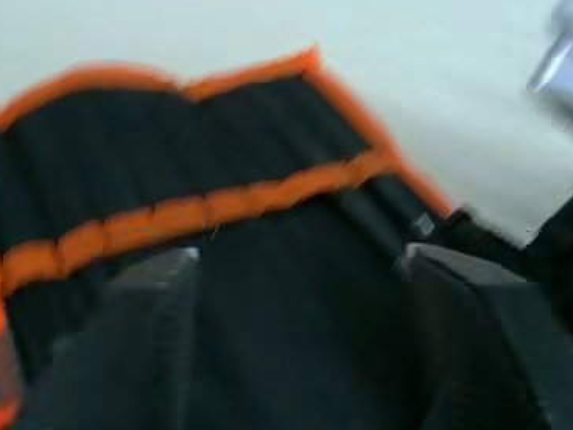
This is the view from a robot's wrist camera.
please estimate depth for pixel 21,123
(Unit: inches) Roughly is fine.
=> about 8 in
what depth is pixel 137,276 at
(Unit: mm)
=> about 83 mm
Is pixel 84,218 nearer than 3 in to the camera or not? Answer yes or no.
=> no
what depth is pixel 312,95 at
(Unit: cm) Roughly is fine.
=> about 25 cm
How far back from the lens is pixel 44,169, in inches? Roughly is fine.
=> about 8 in
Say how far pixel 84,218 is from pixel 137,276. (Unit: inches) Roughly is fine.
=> about 4 in
